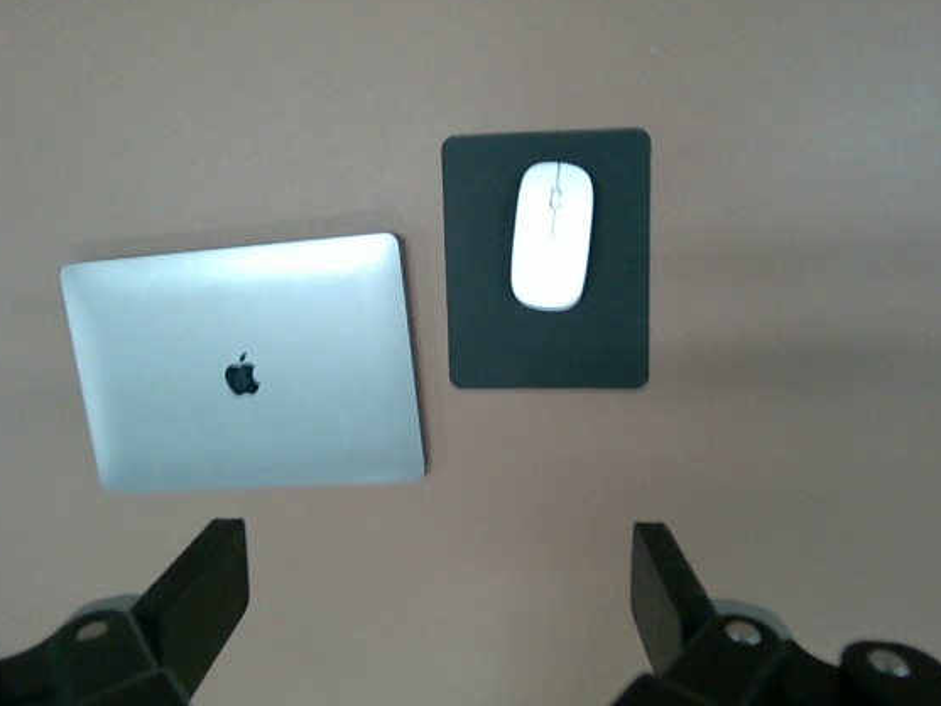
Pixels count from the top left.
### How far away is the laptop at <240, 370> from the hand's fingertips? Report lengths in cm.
44.5 cm

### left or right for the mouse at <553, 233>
right

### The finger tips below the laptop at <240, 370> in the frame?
yes

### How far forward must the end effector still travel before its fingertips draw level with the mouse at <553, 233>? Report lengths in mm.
357 mm

